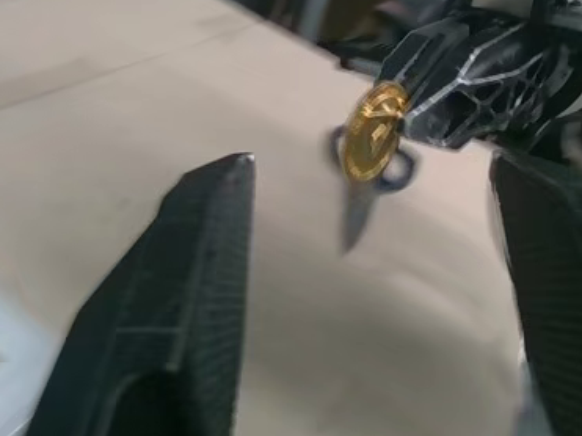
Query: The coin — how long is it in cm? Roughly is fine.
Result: 2 centimeters
